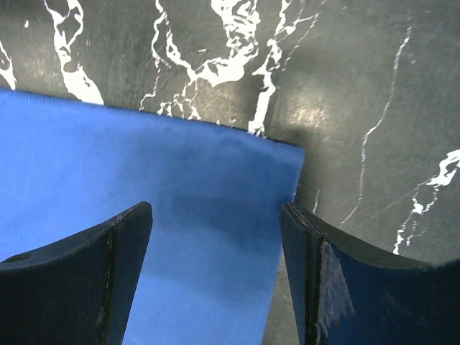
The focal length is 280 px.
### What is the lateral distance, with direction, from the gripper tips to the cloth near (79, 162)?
Laterally, the cloth near (79, 162) lies away from the gripper tips by 0.080 meters left.

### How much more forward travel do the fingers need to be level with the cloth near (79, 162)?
The forward offset of the cloth near (79, 162) from the gripper's fingertips along the gripper's axis is 0.030 meters.

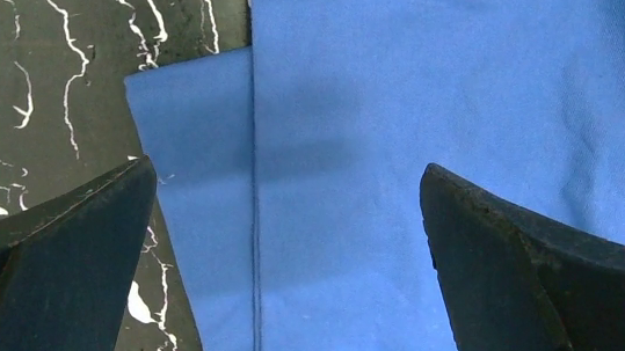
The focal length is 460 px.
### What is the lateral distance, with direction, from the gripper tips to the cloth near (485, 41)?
Laterally, the cloth near (485, 41) lies away from the gripper tips by 0.085 meters right.

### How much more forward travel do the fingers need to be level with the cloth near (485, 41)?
The forward offset of the cloth near (485, 41) from the gripper's fingertips along the gripper's axis is 0.068 meters.

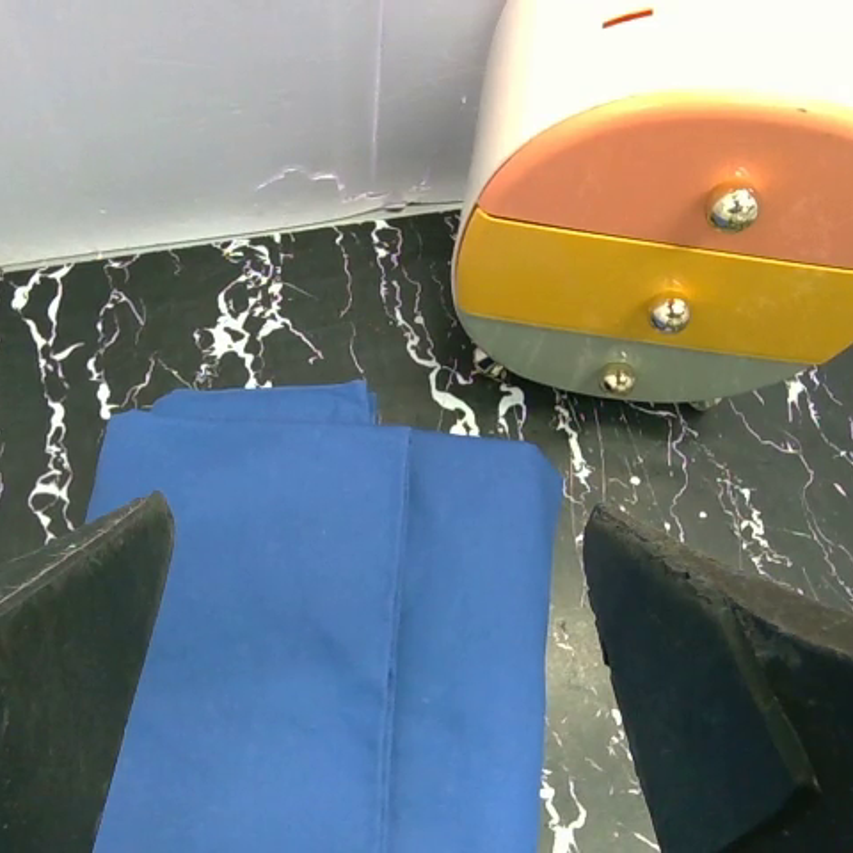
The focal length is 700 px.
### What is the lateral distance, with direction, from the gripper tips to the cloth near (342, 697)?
Laterally, the cloth near (342, 697) lies away from the gripper tips by 0.018 meters left.

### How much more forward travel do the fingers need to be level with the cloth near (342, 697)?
The forward offset of the cloth near (342, 697) from the gripper's fingertips along the gripper's axis is 0.037 meters.

